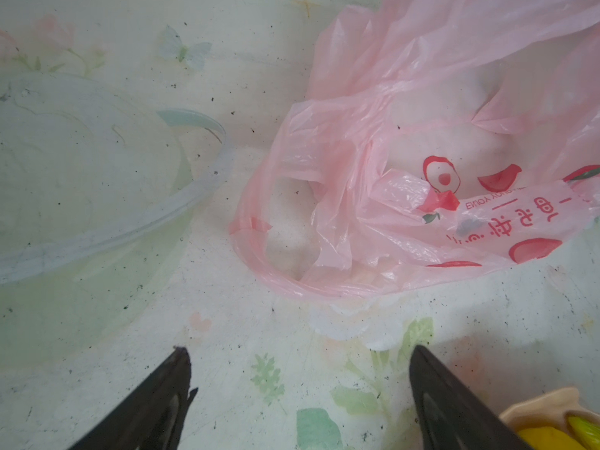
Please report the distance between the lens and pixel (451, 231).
Around 227 mm.
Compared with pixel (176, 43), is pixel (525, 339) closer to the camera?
no
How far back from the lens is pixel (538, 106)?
It's 283 mm away.
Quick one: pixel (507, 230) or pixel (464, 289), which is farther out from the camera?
Pixel (464, 289) is more distant.
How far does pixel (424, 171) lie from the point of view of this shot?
It's roughly 287 mm from the lens.
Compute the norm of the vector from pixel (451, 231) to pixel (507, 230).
It's about 57 mm.
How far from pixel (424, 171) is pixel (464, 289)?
Looks like 126 mm.
